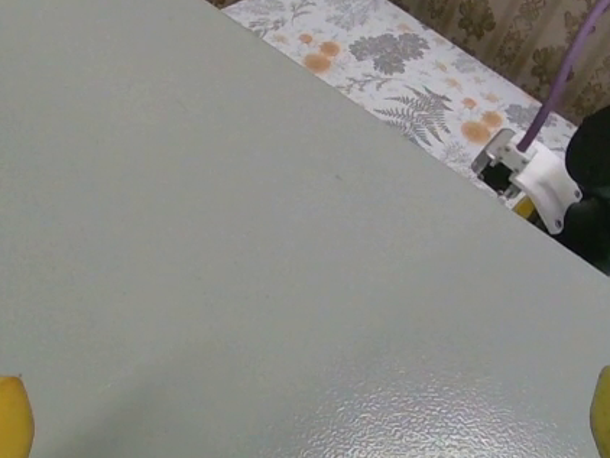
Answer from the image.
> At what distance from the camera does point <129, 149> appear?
204 mm
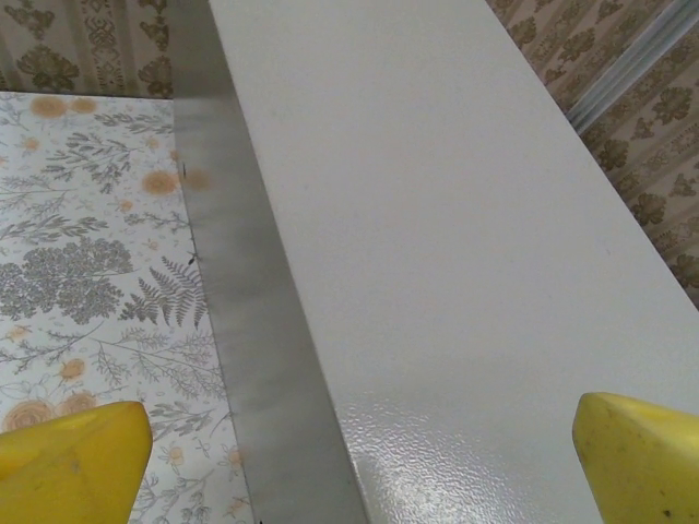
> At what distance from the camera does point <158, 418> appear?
431 mm
